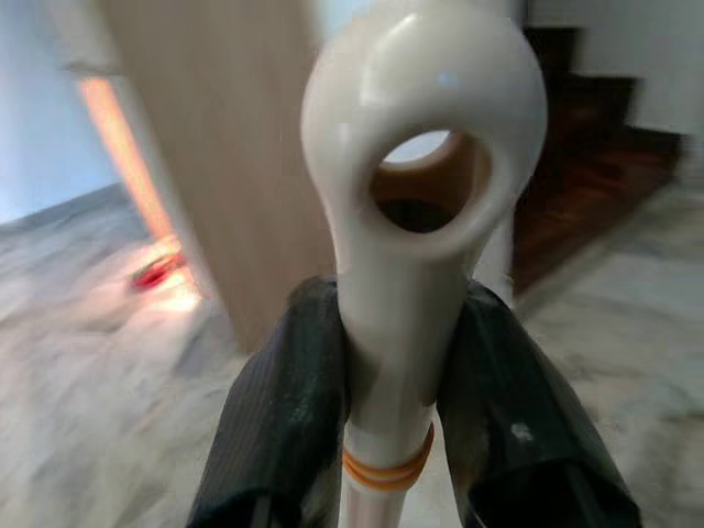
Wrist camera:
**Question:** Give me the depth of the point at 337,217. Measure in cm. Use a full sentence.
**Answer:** The camera sees the point at 337,217 at a depth of 6.3 centimeters.

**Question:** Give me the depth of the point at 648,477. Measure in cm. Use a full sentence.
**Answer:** The camera sees the point at 648,477 at a depth of 85.2 centimeters.

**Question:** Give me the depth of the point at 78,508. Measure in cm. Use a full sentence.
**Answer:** The camera sees the point at 78,508 at a depth of 97.6 centimeters.

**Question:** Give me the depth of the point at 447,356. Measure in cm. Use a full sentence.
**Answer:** The camera sees the point at 447,356 at a depth of 7.9 centimeters.

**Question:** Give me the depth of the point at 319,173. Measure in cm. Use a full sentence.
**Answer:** The camera sees the point at 319,173 at a depth of 6.1 centimeters.

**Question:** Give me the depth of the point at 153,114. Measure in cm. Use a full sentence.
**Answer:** The camera sees the point at 153,114 at a depth of 91.7 centimeters.

